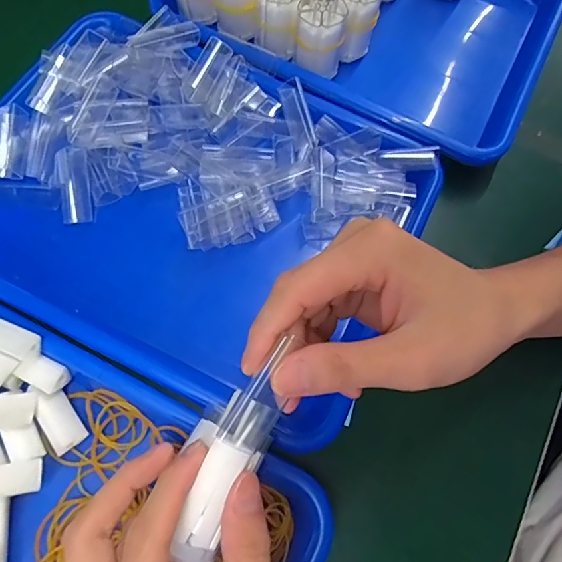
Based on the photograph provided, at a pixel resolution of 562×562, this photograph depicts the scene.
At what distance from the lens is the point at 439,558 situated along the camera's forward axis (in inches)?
12.77

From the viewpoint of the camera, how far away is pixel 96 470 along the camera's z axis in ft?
0.967

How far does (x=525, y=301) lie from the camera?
0.235 m

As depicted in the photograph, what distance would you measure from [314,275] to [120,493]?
0.131m

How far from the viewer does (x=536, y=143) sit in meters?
0.404

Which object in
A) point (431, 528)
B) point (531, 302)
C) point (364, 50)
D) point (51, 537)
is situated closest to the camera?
point (531, 302)

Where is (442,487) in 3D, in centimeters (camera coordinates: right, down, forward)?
(11.5, 14.6, 34.4)

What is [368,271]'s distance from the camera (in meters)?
0.198

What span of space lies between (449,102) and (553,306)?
241 mm

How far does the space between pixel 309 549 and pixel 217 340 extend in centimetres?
13.8

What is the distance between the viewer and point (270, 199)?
1.136 ft

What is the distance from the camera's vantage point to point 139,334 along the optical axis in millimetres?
328

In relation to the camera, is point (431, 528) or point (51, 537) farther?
point (431, 528)

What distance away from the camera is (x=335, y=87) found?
369mm

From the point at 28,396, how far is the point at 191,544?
14.8cm

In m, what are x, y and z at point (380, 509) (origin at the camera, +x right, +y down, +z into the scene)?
(0.069, 0.156, 0.334)

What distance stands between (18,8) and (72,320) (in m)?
1.786

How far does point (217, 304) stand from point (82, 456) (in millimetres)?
128

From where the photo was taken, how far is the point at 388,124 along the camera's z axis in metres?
0.365

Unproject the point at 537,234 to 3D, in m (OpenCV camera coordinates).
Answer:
(0.207, -0.039, 0.378)

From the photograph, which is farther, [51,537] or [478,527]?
[478,527]

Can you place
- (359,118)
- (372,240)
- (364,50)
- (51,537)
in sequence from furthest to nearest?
(364,50), (359,118), (51,537), (372,240)
